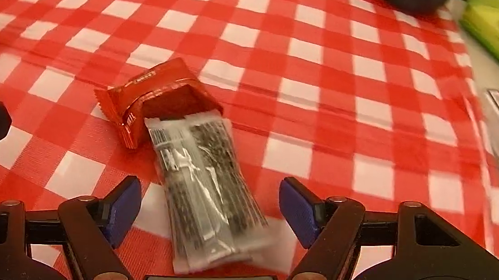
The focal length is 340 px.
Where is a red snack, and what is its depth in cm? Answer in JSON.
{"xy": [168, 92], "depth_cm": 18.7}
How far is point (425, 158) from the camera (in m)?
0.191
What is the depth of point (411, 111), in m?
0.220
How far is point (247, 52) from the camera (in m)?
0.257
